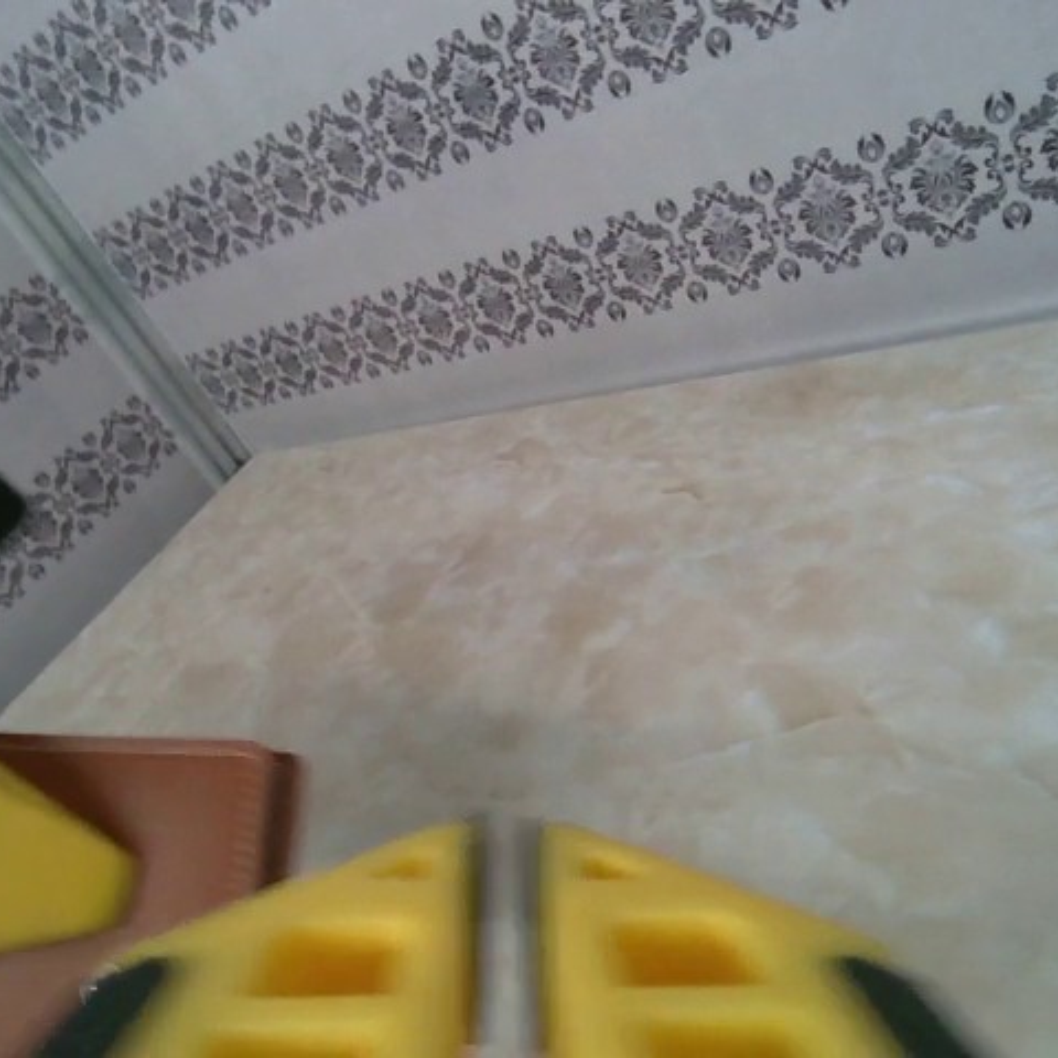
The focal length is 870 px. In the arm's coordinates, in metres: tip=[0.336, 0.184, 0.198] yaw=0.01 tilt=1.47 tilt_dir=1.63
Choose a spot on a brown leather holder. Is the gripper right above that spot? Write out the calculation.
Brown leather holder: at (201, 810)
Spot straight below the gripper: below the picture
Gap right in the picture ≈ -0.093 m
Gap up in the picture ≈ 0.070 m
Picture right, in the arm's axes = (cos(yaw), sin(yaw)) = (cos(0.01), sin(0.01)) = (1.000, 0.010)
Picture up, in the arm's axes = (-sin(yaw), cos(yaw)) = (-0.010, 1.000)
Move = gap right × picture right + gap up × picture up = -0.093 × (1.000, 0.010) + 0.070 × (-0.010, 1.000) = (-0.094, 0.069) m
New position = tip + move = (0.336, 0.184) + (-0.094, 0.069) = (0.242, 0.253) m
Distance to move = √((-0.094)² + 0.069²) = 0.117 m
Lined up (within 0.02 m)? 0.117 ≥ 0.02, so no
